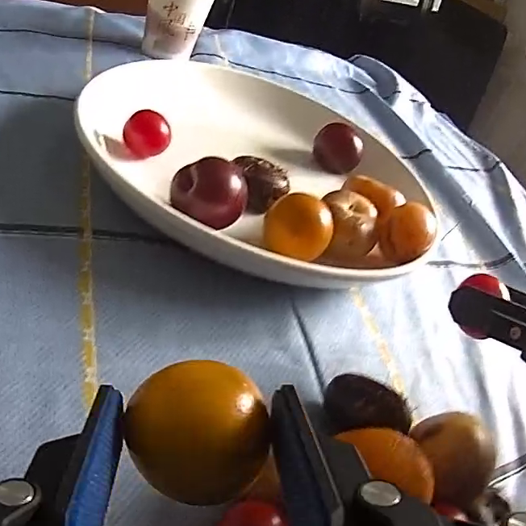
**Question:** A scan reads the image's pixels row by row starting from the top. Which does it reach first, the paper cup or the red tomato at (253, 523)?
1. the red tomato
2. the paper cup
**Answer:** 2. the paper cup

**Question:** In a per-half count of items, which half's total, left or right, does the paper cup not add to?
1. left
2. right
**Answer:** 2. right

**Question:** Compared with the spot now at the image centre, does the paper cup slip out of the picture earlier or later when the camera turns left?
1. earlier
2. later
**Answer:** 2. later

